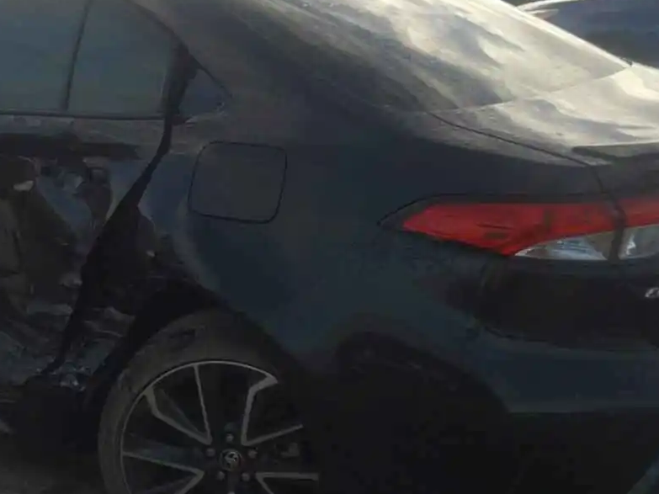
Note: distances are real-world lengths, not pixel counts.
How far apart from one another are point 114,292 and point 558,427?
3.93 feet

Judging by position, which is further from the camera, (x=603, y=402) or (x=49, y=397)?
(x=49, y=397)

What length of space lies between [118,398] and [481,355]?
3.39 feet

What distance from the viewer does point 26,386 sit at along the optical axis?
137 inches

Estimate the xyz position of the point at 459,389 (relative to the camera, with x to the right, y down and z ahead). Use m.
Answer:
(0.29, 0.32, 2.91)

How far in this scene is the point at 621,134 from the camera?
3160 millimetres

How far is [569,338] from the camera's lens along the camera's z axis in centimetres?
290

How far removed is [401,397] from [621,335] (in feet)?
1.69

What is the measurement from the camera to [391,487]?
3052 mm

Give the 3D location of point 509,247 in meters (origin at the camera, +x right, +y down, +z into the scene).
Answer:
(0.40, 0.00, 2.86)

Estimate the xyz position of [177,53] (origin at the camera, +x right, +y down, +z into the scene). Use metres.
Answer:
(-0.41, -0.52, 3.30)

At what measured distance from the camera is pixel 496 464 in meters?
2.95

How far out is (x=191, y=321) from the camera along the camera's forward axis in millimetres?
3244

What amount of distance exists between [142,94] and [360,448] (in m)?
1.10

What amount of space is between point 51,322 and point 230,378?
0.58 meters

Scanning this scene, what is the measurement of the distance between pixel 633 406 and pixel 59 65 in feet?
5.80

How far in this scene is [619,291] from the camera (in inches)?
115

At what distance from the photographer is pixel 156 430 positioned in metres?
3.35

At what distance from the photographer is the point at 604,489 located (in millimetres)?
2973
